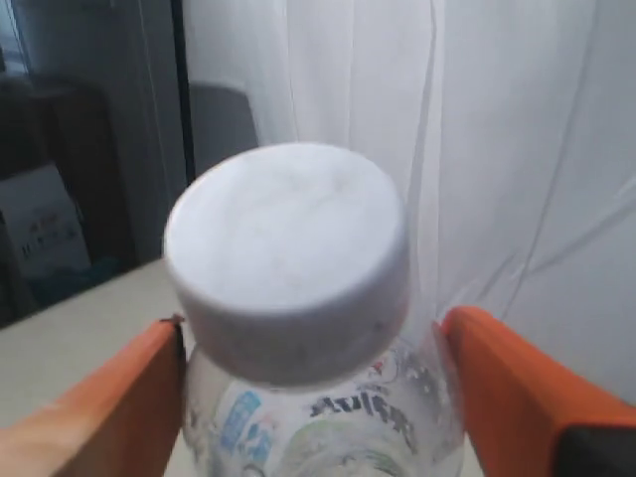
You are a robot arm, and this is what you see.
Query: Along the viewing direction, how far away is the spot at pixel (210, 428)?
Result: 9.6 cm
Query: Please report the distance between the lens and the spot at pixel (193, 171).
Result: 95.3 cm
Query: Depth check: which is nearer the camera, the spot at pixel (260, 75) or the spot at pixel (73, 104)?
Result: the spot at pixel (260, 75)
